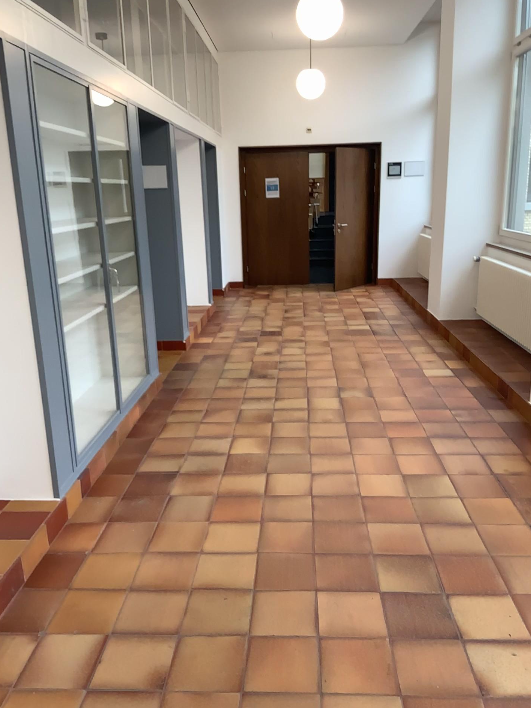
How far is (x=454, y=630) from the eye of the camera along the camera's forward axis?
83.9 inches

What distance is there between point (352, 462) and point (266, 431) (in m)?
0.69

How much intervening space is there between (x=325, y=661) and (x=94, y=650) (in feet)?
2.59

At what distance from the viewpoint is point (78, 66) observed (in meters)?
3.20

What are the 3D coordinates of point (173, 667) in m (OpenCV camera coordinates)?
(-0.30, 1.03, 1.99)

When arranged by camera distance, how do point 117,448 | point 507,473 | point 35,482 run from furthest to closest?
point 117,448
point 507,473
point 35,482

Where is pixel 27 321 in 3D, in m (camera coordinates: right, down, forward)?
(-1.09, -0.15, 2.75)

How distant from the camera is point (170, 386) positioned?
4783mm

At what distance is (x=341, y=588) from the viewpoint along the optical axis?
2.35 meters

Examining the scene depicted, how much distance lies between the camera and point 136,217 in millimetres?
4547

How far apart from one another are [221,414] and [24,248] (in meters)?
1.92

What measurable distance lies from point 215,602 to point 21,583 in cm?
79

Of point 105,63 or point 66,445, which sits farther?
point 105,63

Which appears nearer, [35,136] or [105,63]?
[35,136]

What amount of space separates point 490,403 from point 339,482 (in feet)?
5.38

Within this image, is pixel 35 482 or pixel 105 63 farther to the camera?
pixel 105 63

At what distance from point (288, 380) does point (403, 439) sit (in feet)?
4.46

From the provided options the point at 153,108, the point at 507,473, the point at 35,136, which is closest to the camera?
the point at 35,136

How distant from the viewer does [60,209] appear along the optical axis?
3942 mm

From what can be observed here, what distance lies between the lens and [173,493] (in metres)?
3.13

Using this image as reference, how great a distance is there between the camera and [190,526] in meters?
2.82

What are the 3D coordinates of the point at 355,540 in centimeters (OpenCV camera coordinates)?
(40, 82, 267)

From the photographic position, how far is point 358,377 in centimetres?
483
